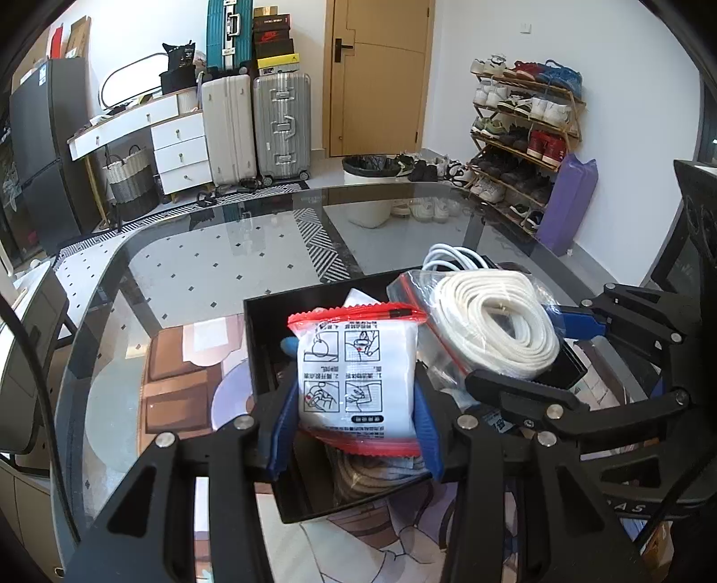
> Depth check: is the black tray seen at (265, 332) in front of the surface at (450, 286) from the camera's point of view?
no
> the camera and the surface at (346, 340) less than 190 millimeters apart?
yes
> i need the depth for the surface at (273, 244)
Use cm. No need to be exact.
34 centimeters
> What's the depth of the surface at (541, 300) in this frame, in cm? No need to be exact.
13 centimeters
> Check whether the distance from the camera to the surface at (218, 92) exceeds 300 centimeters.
no
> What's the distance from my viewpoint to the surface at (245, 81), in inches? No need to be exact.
43 inches
